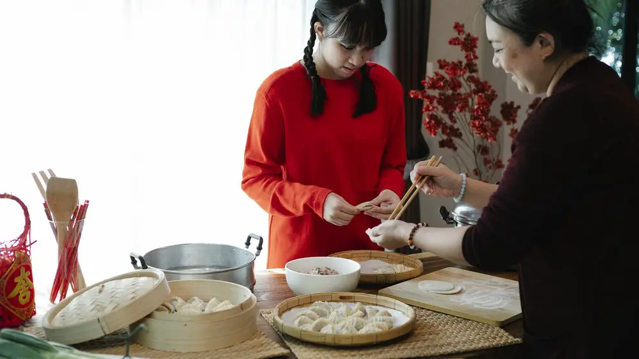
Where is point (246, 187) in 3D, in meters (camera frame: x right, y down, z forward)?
(-0.26, 0.03, 2.18)

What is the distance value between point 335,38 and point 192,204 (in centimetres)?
164

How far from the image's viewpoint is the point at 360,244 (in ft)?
7.48

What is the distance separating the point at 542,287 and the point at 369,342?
1.32 feet

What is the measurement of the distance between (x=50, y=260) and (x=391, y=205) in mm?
1864

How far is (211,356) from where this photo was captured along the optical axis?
1.32m

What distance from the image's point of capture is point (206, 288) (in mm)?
1551

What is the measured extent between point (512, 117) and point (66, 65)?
2370mm

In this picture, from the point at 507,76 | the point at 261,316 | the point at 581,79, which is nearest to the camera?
the point at 581,79

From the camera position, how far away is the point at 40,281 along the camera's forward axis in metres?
3.00

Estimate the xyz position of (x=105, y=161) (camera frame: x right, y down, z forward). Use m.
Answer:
(-1.10, -0.09, 3.14)

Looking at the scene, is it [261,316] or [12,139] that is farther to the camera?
[12,139]

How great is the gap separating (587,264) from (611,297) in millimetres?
85

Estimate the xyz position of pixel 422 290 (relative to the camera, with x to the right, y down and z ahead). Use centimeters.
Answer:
(30, 32, 174)

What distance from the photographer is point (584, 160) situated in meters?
1.22

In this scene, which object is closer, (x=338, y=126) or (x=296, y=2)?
(x=338, y=126)

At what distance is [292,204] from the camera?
2047 mm

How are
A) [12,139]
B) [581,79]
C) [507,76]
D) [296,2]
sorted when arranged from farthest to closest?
1. [507,76]
2. [296,2]
3. [12,139]
4. [581,79]

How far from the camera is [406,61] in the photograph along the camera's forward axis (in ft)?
12.4

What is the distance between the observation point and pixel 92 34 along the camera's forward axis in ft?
9.93

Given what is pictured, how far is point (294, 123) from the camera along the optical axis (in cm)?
216

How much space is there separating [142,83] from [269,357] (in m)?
2.22

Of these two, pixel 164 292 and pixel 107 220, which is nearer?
pixel 164 292
